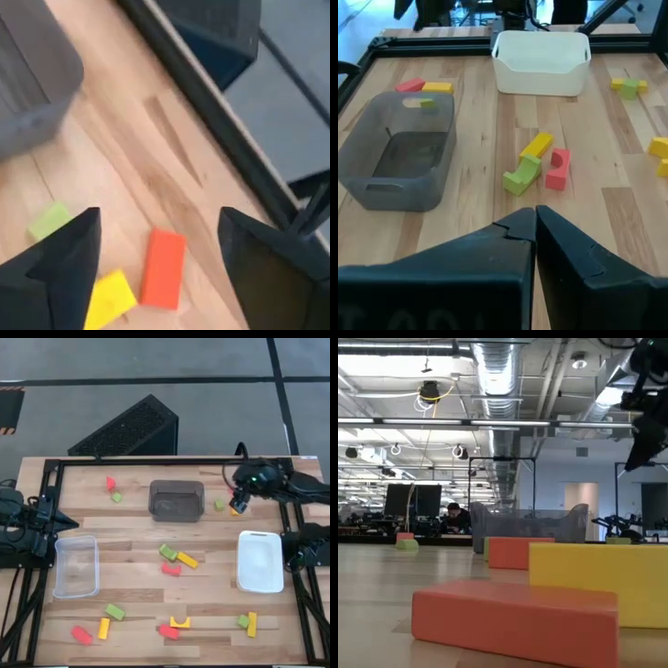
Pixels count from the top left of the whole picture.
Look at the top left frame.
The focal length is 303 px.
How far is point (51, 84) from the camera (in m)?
0.279
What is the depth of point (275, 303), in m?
0.071
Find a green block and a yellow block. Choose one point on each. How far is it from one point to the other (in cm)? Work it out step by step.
Green block: at (49, 222), depth ≈ 23.9 cm
Yellow block: at (110, 298), depth ≈ 22.8 cm
Difference in the image plane ≈ 7.4 cm
Depth difference = 23.9 - 22.8 = 1.1 cm
Total distance = √(difference in the image plane² + depth difference²) = √(7.4² + 1.1²) = 7.5 cm
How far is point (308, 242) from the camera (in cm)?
29.1
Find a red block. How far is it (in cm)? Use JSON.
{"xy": [160, 268], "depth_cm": 24.6}
